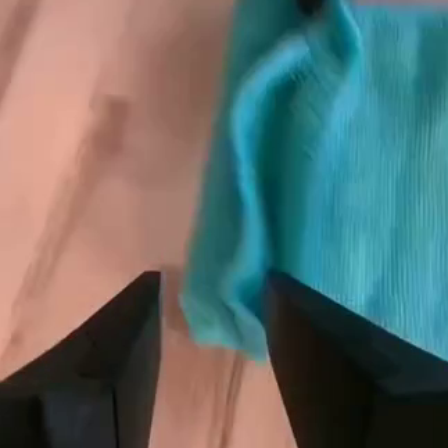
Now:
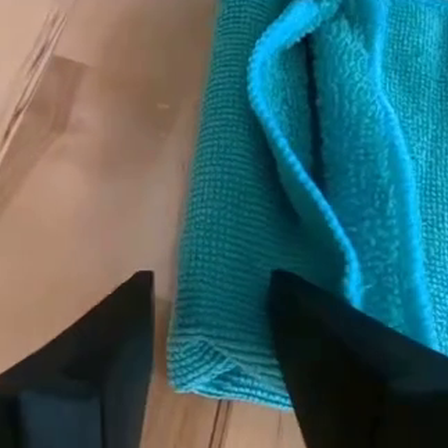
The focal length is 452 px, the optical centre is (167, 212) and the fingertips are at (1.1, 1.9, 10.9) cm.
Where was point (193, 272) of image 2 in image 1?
[205, 253]
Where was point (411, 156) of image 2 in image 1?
[387, 155]
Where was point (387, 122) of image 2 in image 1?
[357, 130]
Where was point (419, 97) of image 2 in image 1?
[395, 104]
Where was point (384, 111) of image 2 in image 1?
[359, 123]
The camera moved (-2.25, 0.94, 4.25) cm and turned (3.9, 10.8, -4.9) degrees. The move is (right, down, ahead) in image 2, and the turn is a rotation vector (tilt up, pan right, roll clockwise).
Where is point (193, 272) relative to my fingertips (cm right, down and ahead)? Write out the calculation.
In image 1: (205, 253)
Lens distortion: small
With the camera's turn undone = (205, 253) rotated by (-3.9, -10.8, 4.9) degrees = (115, 284)
Parallax in x = 115 − 193 = -78 px
Pixels from centre = 115 − 167 = -52 px
Depth = (focal length × move right − pixels from centre × move ahead) ÷ parallax = (452 × (-2.25) − (-52) × 4.25) ÷ (-78) = (-1017 − (-221)) ÷ (-78) = -796 ÷ (-78) = 10.2 cm
Right of the camera = (x − centre x) × depth ÷ focal length = (193 − 167) × 10.2 ÷ 452 = 0.6 cm
Down from the camera = (y − centre y) × depth ÷ focal length = (272 − 212) × 10.2 ÷ 452 = 1.4 cm
From the fingertips = (right, down, depth) − fingertips = (0.6, 1.4, 10.2) − (1.1, 1.9, 10.9) = (-0.5, -0.5, -0.7) cm
Between the fingers? yes
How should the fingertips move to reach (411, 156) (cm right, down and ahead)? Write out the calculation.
In image 1: (387, 155)
Lens distortion: small
With the camera's turn undone = (387, 155) rotated by (-3.9, -10.8, 4.9) degrees = (291, 203)
Parallax in x = 291 − 411 = -120 px
Pixels from centre = 291 − 167 = 124 px
Depth = (focal length × move right − pixels from centre × move ahead) ÷ parallax = (452 × (-2.25) − 124 × 4.25) ÷ (-120) = (-1017 − 527) ÷ (-120) = -1544 ÷ (-120) = 12.9 cm
Right of the camera = (x − centre x) × depth ÷ focal length = (411 − 167) × 12.9 ÷ 452 = 7.0 cm
Down from the camera = (y − centre y) × depth ÷ focal length = (156 − 212) × 12.9 ÷ 452 = -1.6 cm
From the fingertips = (right, down, depth) − fingertips = (7.0, -1.6, 12.9) − (1.1, 1.9, 10.9) = (5.9, -3.5, 2.0) cm
Between the fingers? no
